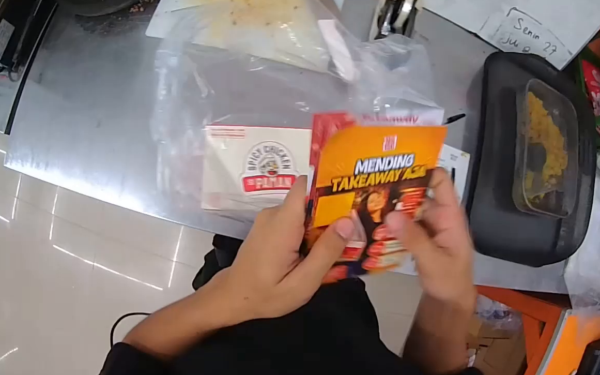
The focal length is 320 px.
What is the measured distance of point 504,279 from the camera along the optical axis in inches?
31.21

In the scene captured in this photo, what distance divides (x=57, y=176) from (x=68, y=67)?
0.23m

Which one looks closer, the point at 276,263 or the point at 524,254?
the point at 276,263

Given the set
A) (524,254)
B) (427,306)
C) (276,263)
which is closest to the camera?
(276,263)

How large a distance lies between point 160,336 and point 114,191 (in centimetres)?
30.9

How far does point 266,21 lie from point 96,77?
1.126ft

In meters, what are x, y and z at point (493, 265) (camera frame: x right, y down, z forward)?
(0.592, 0.238, 0.819)

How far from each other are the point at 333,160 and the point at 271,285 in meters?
0.10

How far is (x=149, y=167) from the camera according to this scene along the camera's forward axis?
0.50 metres

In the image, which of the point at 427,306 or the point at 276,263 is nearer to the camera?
the point at 276,263

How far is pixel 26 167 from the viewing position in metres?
0.46

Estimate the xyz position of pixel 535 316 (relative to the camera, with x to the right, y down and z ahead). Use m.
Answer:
(0.719, 0.390, 0.707)

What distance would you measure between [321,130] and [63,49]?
2.090ft

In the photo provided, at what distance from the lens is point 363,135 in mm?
203

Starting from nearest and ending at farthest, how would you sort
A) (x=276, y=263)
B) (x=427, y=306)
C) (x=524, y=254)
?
(x=276, y=263), (x=427, y=306), (x=524, y=254)

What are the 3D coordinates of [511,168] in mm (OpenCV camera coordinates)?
(448, -39, 562)

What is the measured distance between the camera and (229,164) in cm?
39.2

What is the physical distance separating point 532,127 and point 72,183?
0.95 m

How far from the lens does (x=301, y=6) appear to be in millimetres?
524

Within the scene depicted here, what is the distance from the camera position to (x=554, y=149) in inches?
22.23

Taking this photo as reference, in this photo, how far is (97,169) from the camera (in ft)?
1.59

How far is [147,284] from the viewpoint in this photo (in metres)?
1.32
